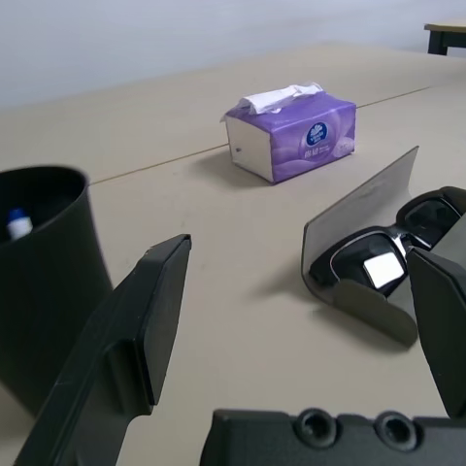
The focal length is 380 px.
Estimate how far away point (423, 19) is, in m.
1.433
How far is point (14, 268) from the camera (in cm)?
14.0
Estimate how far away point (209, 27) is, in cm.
106.5
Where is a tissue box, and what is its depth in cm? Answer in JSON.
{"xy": [288, 143], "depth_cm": 39.6}
